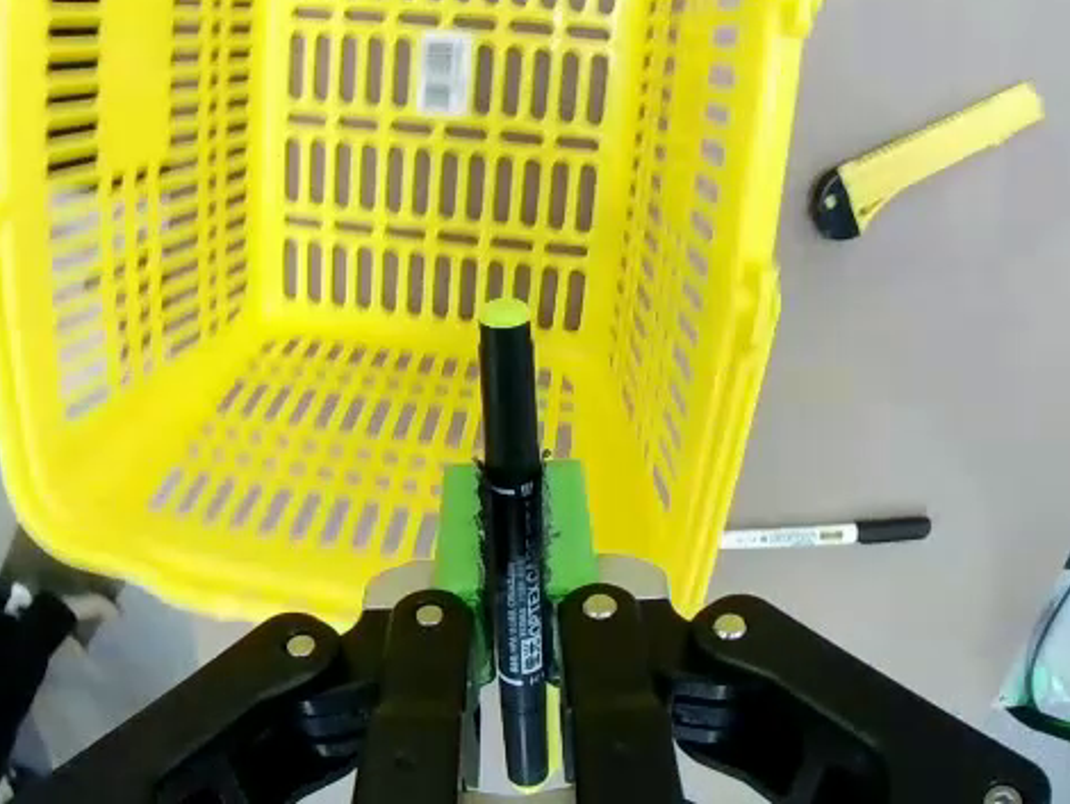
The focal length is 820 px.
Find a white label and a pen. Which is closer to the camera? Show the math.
White label: at (438, 74), depth ≈ 39.4 cm
Pen: at (511, 465), depth ≈ 13.4 cm
Comparison: 13.4 < 39.4
Answer: pen
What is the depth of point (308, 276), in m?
0.435
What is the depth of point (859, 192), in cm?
38.6
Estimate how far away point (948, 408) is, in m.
0.428
